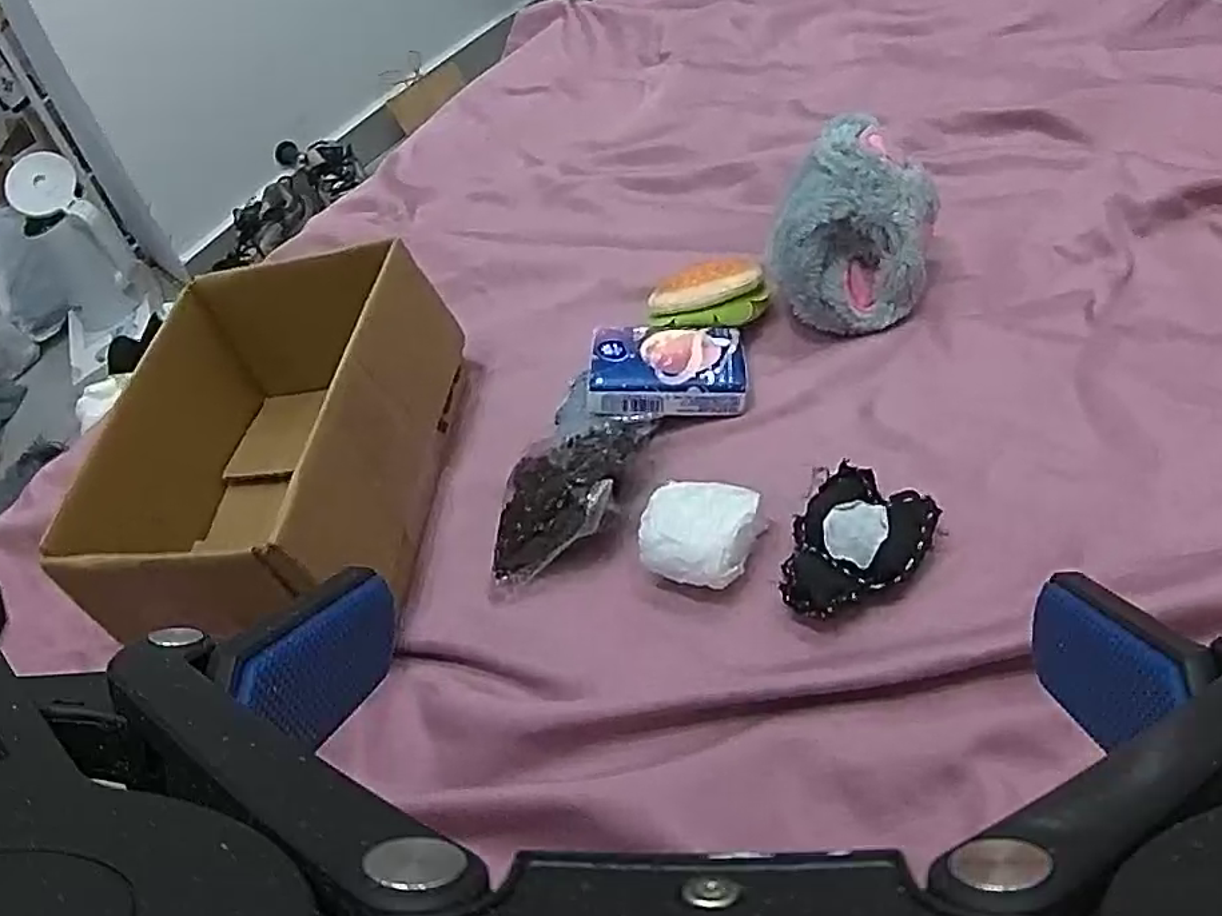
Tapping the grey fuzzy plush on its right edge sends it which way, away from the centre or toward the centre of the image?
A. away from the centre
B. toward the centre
B. toward the centre
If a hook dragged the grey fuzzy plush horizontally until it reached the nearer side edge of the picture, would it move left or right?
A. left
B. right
B. right
